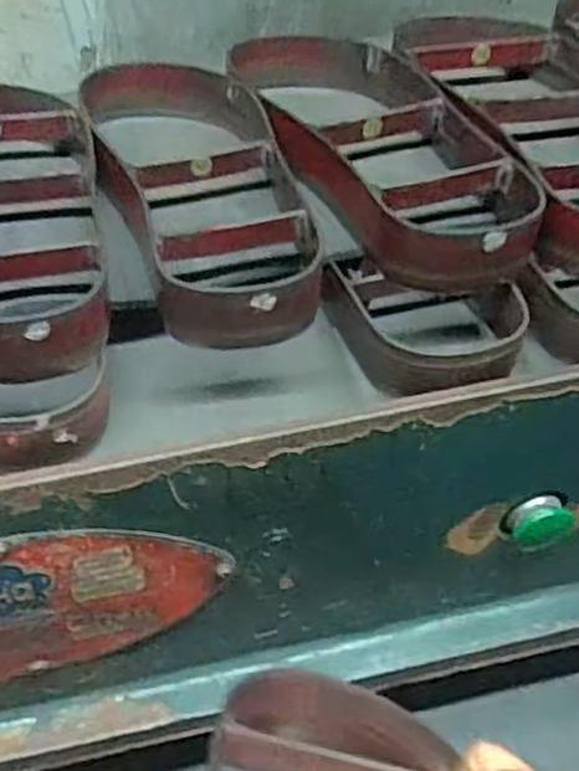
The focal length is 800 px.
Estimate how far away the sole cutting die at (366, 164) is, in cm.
51.6
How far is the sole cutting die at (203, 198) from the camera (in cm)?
49.6
